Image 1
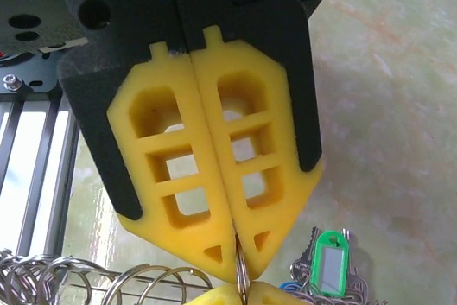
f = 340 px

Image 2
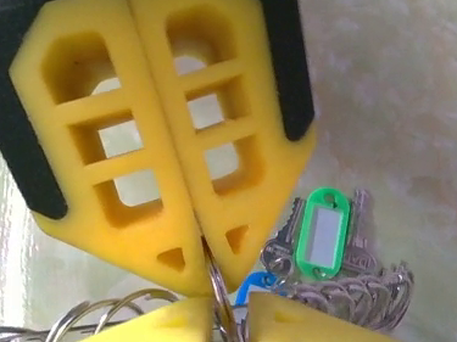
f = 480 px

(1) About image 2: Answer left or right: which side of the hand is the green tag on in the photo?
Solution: right
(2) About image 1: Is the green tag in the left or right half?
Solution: right
